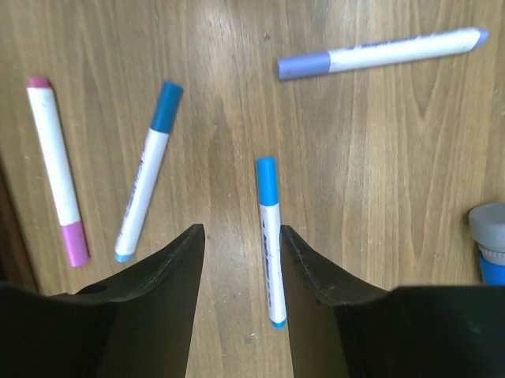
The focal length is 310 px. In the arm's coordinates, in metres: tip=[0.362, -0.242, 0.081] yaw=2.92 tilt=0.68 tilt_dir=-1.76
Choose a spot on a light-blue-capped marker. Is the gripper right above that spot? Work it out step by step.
Light-blue-capped marker: at (268, 236)
Spot straight below the gripper: (247, 202)
Gap right in the image: about 0.014 m
Gap up in the image: about -0.021 m
Image right, in the arm's axes = (cos(yaw), sin(yaw)) = (cos(2.92), sin(2.92)) = (-0.976, 0.220)
Image up, in the arm's axes = (-sin(yaw), cos(yaw)) = (-0.220, -0.976)
Move = gap right * image right + gap up * image up = 0.014 * (-0.976, 0.220) + (-0.021) * (-0.220, -0.976) = (-0.009, 0.024) m
Target = tip + move = (0.362, -0.242) + (-0.009, 0.024) = (0.353, -0.218) m
Distance to move = sqrt((-0.009)^2 + 0.024^2) = 0.026 m
Lined up (within 0.02 m)? 0.026 >= 0.02, so no
